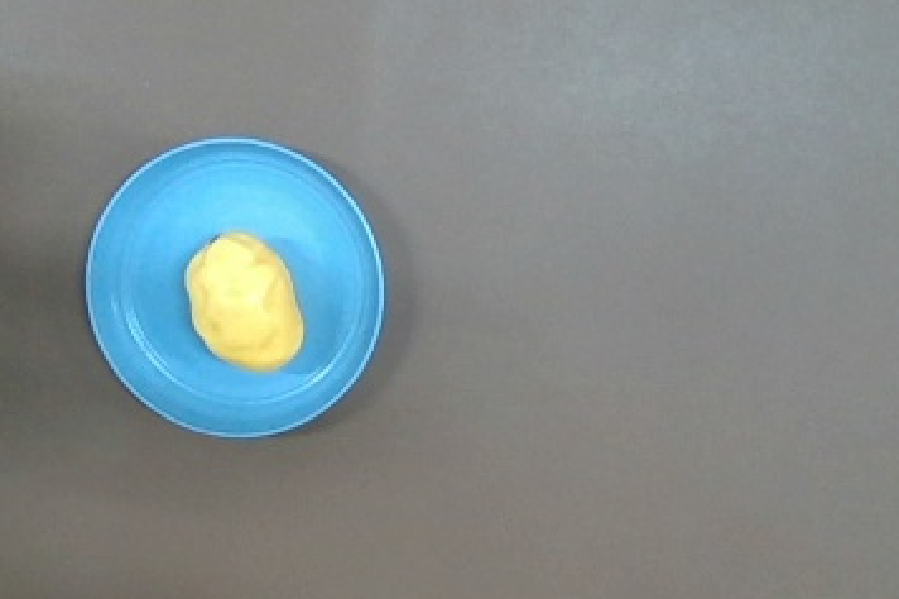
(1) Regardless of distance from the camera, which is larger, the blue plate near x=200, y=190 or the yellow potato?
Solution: The blue plate
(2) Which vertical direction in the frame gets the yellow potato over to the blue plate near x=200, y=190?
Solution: Up
